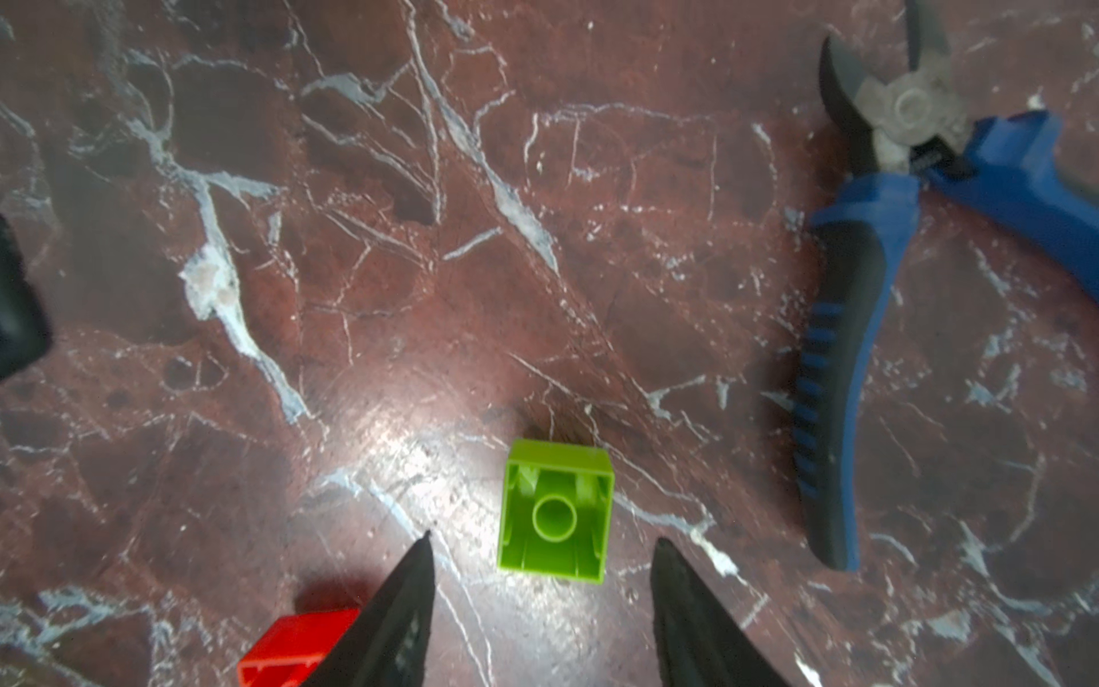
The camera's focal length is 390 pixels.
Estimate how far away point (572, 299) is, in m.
0.131
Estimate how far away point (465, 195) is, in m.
0.131
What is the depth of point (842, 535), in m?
0.115
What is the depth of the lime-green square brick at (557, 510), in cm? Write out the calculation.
Physical size ~ 3.2 cm
Edges: (503, 504), (610, 516)
Size in the image = sqrt((610 - 503)**2 + (516 - 504)**2) = 108 px
Depth = focal length * physical size / size in the image = 390 * 3.2 / 108 = 11.6 cm
